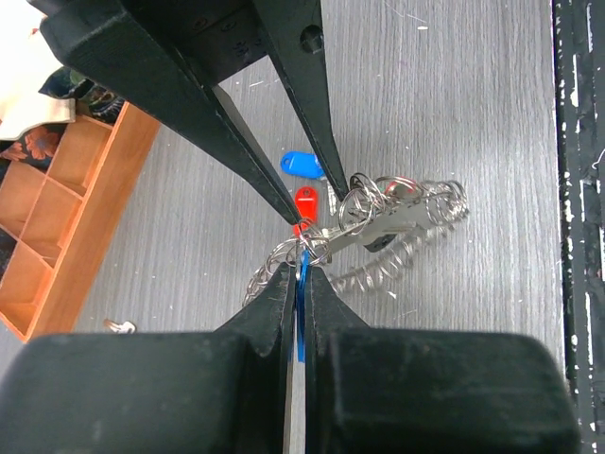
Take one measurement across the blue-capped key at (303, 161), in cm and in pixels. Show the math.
Real size: about 2.3 cm
Endpoints: (301, 176), (305, 152)
Size in pixels = sqrt((305 - 301)^2 + (176 - 152)^2) = 24 px
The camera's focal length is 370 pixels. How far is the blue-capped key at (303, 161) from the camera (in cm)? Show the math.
Distance = focal length * real size / size in pixels = 370 * 2.3 / 24 = 35.5 cm
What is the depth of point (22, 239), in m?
0.439
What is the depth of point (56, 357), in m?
0.033
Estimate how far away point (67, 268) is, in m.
0.409
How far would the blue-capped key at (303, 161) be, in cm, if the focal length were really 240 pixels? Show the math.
Distance = focal length * real size / size in pixels = 240 * 2.3 / 24 = 23.0 cm
